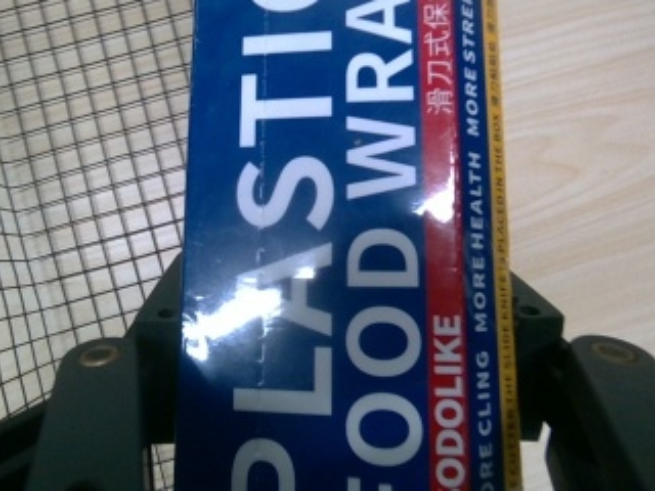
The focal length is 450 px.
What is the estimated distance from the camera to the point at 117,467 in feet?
0.158

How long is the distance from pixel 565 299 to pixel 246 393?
22.5cm

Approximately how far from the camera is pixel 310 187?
7.1cm

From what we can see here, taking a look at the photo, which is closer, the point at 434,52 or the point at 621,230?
the point at 434,52

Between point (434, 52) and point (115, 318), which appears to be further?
point (115, 318)

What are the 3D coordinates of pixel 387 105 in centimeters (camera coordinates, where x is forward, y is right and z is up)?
(7.3, 1.0, 2.3)

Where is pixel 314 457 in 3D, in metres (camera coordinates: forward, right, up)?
(0.065, -0.002, -0.031)

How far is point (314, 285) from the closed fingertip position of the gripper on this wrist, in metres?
0.045

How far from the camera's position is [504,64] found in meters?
0.247

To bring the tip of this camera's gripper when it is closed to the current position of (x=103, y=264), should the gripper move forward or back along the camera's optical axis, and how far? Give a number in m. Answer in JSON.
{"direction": "forward", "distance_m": 0.105}

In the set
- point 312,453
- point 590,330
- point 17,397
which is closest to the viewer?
point 312,453

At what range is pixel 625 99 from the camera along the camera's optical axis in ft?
0.834

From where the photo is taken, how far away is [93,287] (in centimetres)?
21.7

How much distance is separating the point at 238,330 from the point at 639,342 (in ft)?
0.841

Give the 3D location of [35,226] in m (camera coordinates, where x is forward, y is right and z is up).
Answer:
(0.214, -0.149, 0.010)

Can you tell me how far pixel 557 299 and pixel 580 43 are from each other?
139 millimetres

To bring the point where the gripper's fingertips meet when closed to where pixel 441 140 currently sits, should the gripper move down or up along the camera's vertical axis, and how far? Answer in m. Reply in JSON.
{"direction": "up", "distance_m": 0.024}

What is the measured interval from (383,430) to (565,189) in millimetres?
225

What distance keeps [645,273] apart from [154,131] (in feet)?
0.888

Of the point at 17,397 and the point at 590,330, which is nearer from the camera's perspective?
the point at 17,397

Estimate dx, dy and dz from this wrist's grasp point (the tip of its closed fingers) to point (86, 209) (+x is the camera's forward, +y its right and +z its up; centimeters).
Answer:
(10.5, -12.3, 2.6)

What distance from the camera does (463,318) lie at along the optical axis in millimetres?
68

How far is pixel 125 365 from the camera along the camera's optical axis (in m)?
0.067

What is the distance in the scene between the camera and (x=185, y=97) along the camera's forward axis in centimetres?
22.7

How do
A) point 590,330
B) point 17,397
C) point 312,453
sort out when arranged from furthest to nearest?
1. point 590,330
2. point 17,397
3. point 312,453

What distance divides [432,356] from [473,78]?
0.148 ft

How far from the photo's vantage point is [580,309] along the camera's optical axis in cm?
24.6
